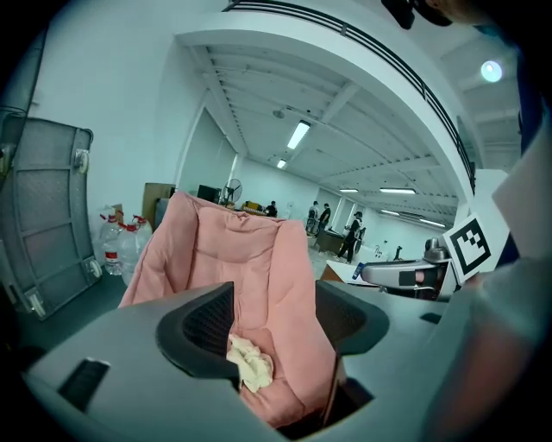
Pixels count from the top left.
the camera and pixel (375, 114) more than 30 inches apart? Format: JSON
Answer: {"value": true}
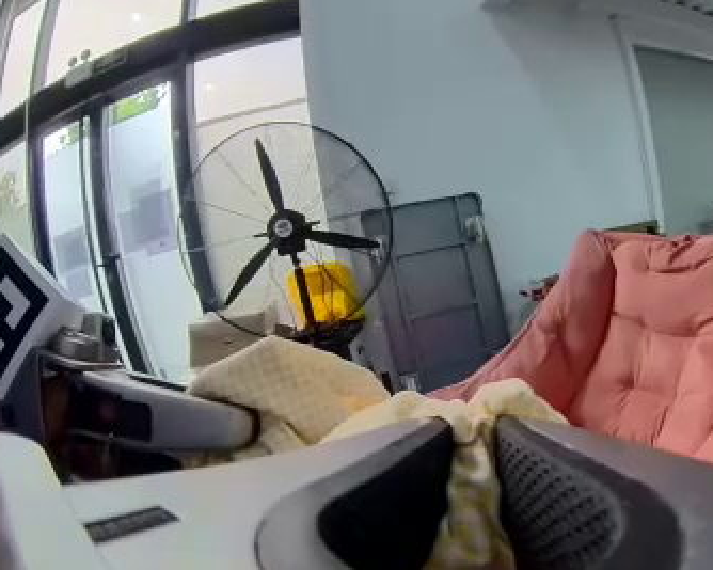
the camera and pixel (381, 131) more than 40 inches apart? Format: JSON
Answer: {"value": true}
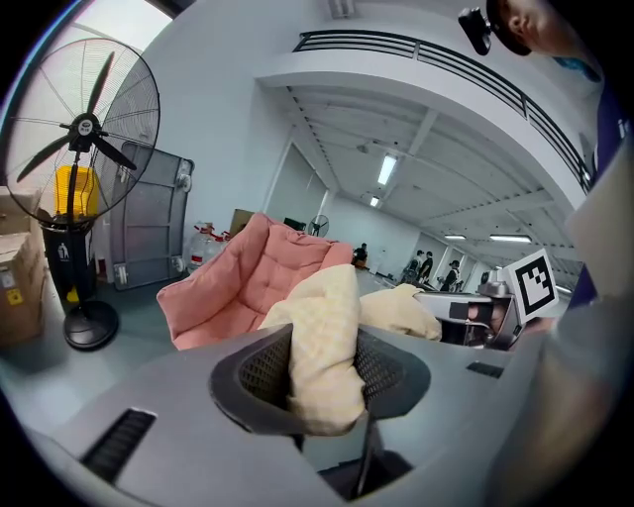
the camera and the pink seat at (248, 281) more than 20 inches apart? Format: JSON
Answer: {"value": true}
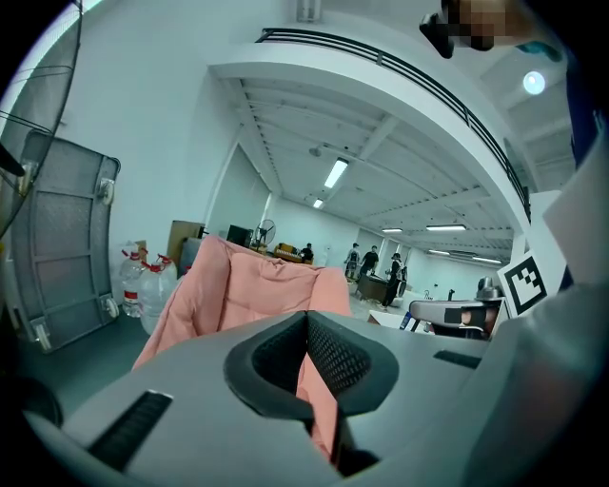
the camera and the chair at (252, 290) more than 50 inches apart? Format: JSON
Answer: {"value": false}
